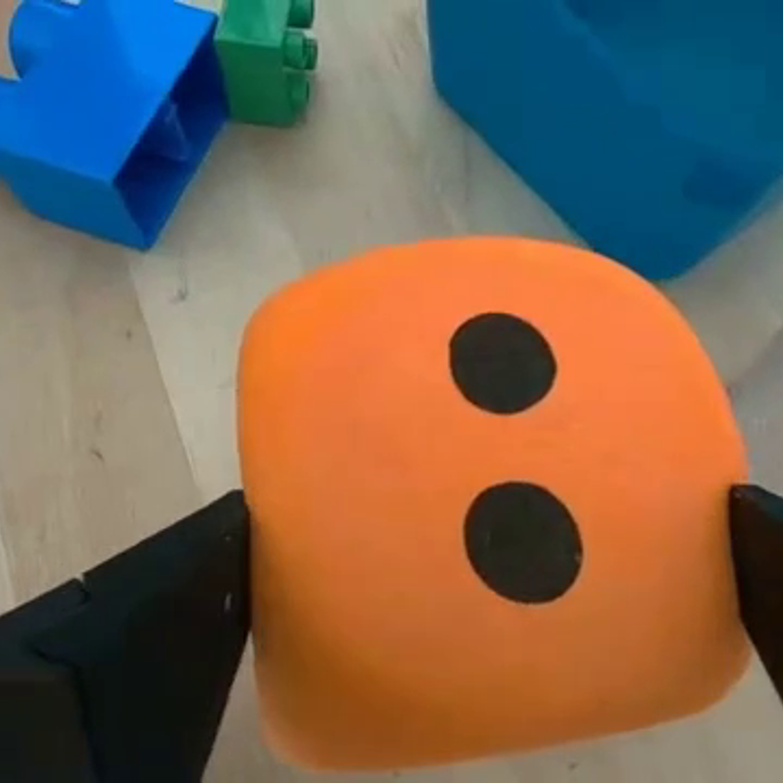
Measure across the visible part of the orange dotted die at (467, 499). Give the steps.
Physical span ~ 6.9 cm
Opposite edges: (256, 516), (742, 479)
Span in the image = sqrt((742 - 256)**2 + (516 - 479)**2) = 487 px
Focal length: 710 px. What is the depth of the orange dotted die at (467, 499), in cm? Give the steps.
Distance = focal length * physical span / span in the image = 710 * 6.9 / 487 = 10.1 cm
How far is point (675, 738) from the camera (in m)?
0.166
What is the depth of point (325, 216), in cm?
21.2
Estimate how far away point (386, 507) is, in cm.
9.3
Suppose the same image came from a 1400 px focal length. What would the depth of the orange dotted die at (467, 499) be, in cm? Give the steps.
Distance = focal length * physical span / span in the image = 1400 * 6.9 / 487 = 19.8 cm
